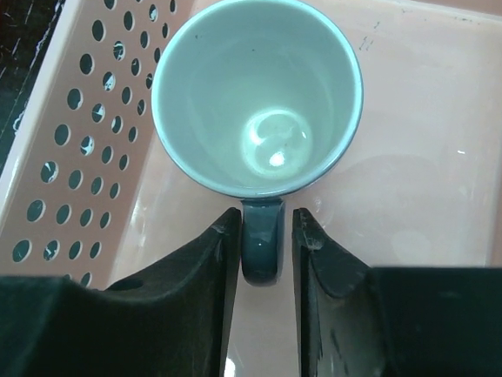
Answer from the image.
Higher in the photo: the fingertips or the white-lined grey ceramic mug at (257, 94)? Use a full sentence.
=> In the photo, the white-lined grey ceramic mug at (257, 94) appears higher than the fingertips.
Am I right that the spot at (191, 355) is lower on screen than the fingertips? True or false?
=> True.
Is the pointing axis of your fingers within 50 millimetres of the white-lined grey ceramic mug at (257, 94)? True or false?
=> True
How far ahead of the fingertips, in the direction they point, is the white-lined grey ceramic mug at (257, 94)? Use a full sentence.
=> To be level with the white-lined grey ceramic mug at (257, 94), the gripper must still advance 3.9 centimetres.
